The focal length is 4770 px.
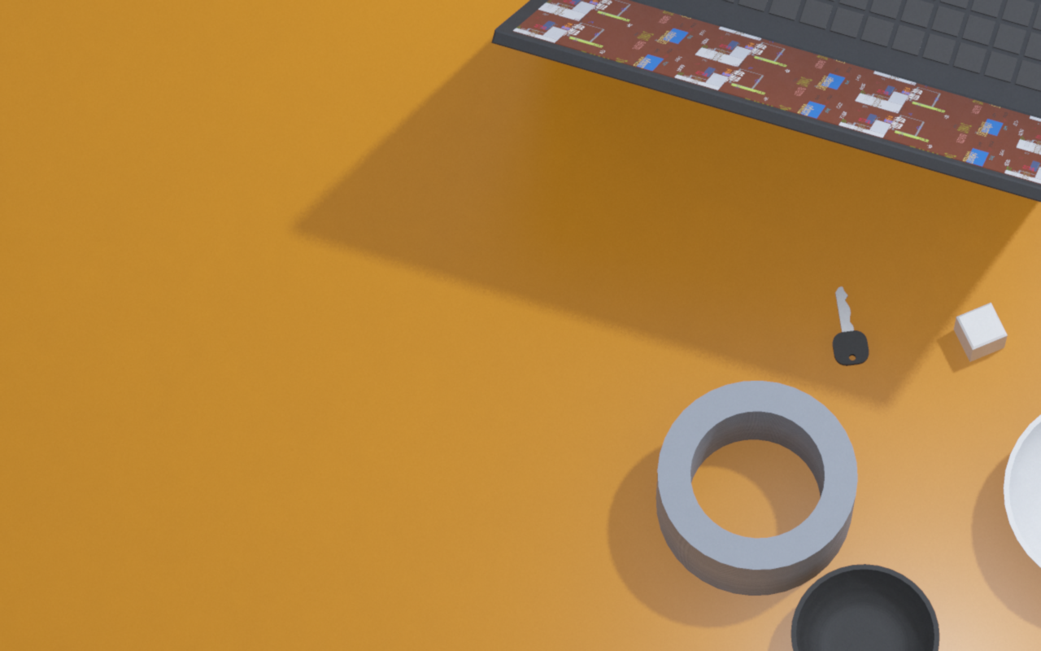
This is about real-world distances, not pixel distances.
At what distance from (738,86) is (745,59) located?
0.264 feet

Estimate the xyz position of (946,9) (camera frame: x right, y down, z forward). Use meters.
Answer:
(0.253, -0.188, 2.835)

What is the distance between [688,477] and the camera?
2694 millimetres

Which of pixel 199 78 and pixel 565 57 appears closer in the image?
pixel 565 57

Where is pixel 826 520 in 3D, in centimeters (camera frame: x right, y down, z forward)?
(17.2, 11.0, 268.4)

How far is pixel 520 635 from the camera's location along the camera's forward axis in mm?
2711

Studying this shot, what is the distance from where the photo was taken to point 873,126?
265.8cm

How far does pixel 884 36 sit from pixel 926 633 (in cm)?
37.1

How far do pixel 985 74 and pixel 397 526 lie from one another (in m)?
0.443

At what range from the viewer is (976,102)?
2.798m

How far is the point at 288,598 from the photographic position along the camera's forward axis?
2.720 metres

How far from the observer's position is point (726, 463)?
2747 mm

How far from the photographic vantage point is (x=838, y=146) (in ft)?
9.245

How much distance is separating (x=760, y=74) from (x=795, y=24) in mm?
124

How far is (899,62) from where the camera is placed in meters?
2.824
